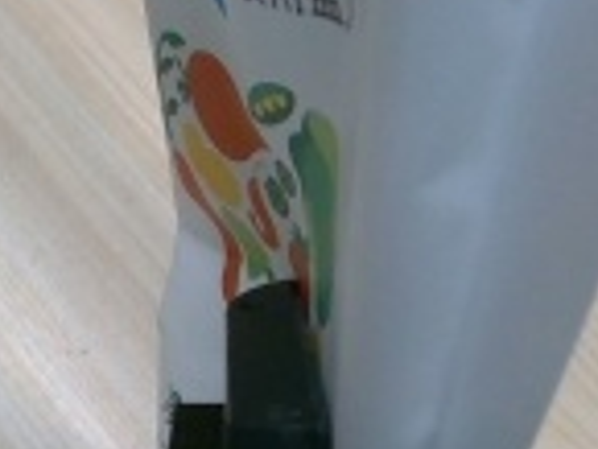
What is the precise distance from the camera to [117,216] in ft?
0.735

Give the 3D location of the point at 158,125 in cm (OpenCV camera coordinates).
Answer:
(-3.9, -2.7, 25.0)

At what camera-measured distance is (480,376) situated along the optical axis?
6.2 cm

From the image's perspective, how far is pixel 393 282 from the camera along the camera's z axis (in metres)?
0.061

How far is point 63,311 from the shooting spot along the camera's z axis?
0.661ft

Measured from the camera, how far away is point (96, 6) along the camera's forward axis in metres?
0.268

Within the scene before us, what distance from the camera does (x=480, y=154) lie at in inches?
2.18

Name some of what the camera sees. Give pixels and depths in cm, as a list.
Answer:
- salt bag (451,117): 5.5 cm

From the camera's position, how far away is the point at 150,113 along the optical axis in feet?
0.824

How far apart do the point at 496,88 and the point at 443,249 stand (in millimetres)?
11

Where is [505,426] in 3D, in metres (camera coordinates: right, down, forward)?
(0.014, 0.014, 0.063)

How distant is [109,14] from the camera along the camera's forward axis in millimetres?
269

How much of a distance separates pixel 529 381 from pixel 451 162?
0.016 m
